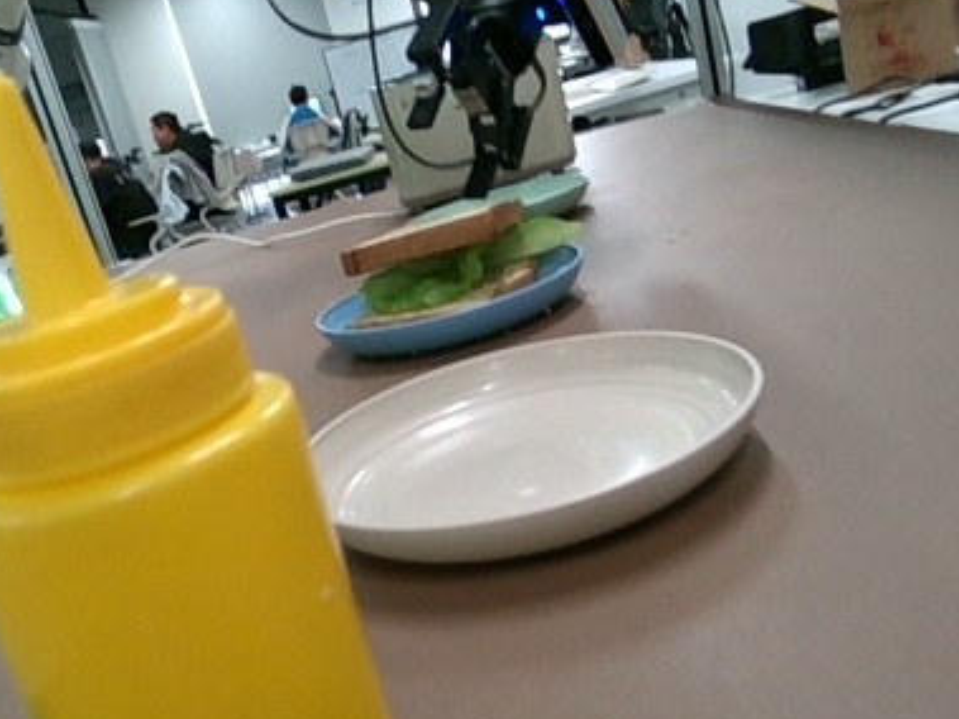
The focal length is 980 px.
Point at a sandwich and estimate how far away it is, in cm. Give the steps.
Position in the image: (454, 239)
Edges: (366, 280), (578, 231)
Span in pixels = sqrt((578 - 366)^2 + (280 - 231)^2) = 218 px
True span ≈ 16.1 cm
Distance = focal length * true span / span in pixels = 980 * 16.1 / 218 = 72.4 cm
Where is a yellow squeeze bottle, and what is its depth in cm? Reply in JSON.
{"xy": [175, 639], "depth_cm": 13.1}
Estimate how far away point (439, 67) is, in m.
0.844
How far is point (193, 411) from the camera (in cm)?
12.9
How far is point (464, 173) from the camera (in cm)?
130.7
